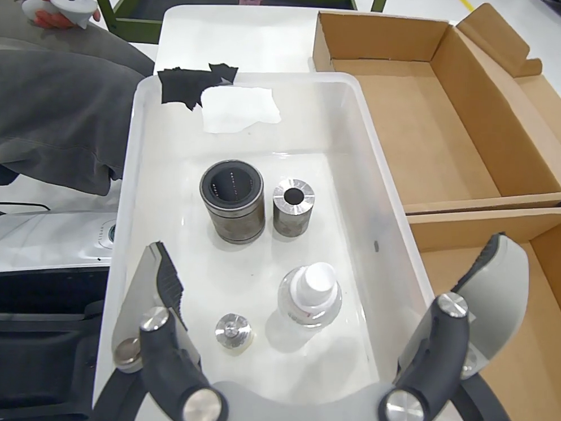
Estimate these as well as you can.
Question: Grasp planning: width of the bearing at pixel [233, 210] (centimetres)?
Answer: 5cm

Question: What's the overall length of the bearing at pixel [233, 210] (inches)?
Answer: 3in

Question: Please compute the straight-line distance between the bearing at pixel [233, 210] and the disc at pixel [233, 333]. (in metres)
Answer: 0.09m

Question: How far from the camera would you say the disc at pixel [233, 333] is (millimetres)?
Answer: 196mm

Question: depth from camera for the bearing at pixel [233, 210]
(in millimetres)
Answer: 215mm

